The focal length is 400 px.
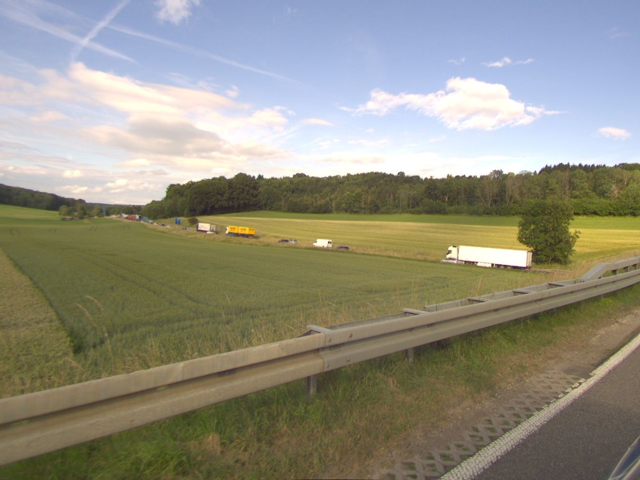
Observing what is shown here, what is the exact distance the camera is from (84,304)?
27564mm

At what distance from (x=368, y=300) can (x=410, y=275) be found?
943 inches

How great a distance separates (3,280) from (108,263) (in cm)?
1564

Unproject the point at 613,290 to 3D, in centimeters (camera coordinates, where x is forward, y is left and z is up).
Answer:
(815, -620, -102)

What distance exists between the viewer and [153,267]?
4743cm

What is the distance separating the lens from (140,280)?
124 ft

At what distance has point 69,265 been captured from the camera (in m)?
44.4

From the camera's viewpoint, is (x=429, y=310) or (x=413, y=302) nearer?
(x=429, y=310)

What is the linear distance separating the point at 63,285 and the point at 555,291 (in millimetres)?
37190

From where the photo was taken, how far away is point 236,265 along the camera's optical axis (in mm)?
56722

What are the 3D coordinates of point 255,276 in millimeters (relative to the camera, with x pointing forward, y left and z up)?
(46663, 7410, -4096)

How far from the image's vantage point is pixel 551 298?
19.1 ft

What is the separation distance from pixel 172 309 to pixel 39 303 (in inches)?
390

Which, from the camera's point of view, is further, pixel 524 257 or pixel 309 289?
pixel 524 257

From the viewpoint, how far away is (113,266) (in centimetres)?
4598

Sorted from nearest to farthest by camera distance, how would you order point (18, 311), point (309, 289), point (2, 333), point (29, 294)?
point (2, 333), point (18, 311), point (29, 294), point (309, 289)

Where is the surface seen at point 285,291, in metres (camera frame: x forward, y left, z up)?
(36.20, 3.07, -4.52)

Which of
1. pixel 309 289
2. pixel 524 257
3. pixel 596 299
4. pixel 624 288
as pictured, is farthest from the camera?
pixel 524 257

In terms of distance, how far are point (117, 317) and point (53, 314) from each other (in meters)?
5.67

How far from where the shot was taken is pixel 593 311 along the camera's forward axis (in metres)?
7.29

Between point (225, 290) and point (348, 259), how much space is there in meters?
41.0

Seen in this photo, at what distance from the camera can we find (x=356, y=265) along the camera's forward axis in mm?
64450
